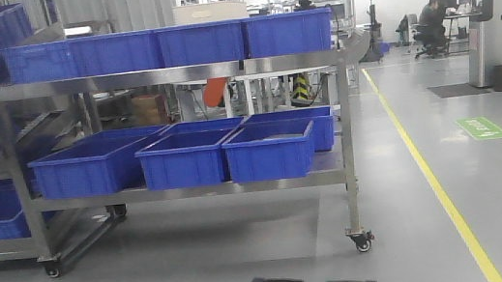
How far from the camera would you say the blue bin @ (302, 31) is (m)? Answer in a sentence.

It's 1.83 m away.

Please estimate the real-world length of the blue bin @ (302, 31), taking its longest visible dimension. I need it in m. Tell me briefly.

Roughly 0.33 m at its longest.

